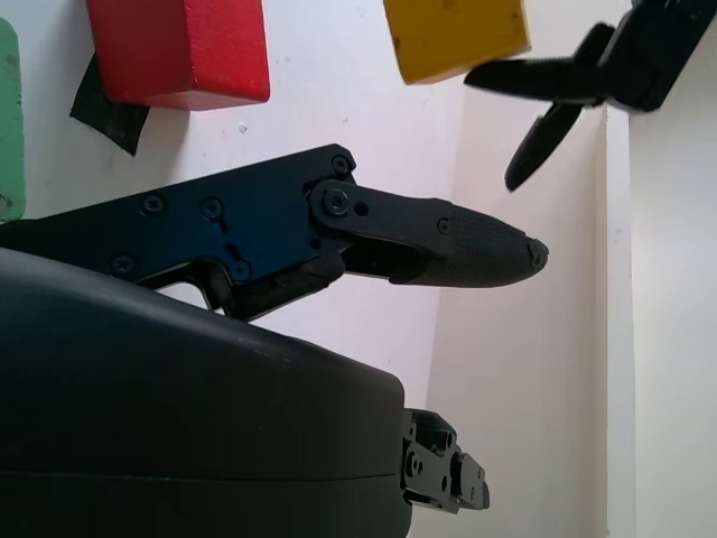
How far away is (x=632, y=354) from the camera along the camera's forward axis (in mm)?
379

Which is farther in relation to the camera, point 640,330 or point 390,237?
point 640,330

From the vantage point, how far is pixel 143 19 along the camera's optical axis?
157 mm

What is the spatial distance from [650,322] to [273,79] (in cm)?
47.5

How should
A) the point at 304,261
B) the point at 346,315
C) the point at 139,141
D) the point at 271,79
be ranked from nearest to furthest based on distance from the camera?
the point at 304,261
the point at 139,141
the point at 271,79
the point at 346,315

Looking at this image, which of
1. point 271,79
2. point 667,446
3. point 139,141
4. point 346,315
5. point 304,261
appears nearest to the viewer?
point 304,261

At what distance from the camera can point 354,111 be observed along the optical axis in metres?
0.363

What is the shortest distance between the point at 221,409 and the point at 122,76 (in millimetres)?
159

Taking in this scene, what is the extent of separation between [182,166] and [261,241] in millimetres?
154

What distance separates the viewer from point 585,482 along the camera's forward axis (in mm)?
414

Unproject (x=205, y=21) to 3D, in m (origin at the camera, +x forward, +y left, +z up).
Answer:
(0.158, 0.059, 0.090)

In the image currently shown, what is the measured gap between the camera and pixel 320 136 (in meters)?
0.320

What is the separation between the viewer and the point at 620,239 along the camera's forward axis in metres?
0.423

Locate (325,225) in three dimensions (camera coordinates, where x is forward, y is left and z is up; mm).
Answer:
(85, 8, 8)

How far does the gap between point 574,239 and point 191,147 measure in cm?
43.7

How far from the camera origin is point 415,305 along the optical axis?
1.549 ft

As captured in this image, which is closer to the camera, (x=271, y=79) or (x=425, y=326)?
(x=271, y=79)

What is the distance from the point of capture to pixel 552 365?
0.463 metres

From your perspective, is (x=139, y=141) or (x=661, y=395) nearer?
(x=139, y=141)

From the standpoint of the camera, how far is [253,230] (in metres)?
0.080

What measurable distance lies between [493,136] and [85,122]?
1.731 ft

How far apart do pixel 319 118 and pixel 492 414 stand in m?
0.346

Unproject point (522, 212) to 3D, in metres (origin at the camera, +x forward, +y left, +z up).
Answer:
(0.542, -0.191, 0.071)
